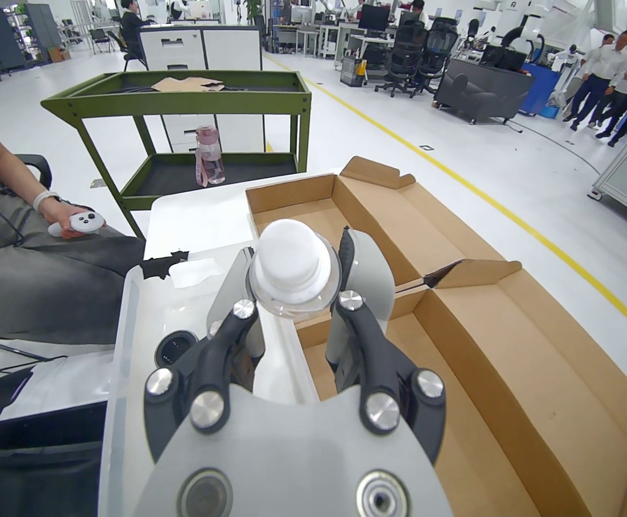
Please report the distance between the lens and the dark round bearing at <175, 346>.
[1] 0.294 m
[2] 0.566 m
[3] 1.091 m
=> [1] 0.294 m
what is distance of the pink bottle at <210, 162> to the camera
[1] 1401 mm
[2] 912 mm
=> [2] 912 mm
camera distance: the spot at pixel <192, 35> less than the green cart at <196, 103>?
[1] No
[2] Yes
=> [1] No
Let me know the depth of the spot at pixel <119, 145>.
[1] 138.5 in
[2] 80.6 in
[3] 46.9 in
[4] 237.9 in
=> [2] 80.6 in
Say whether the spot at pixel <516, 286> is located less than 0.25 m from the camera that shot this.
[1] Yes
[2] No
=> [2] No
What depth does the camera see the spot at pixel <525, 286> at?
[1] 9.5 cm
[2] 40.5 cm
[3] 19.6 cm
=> [2] 40.5 cm
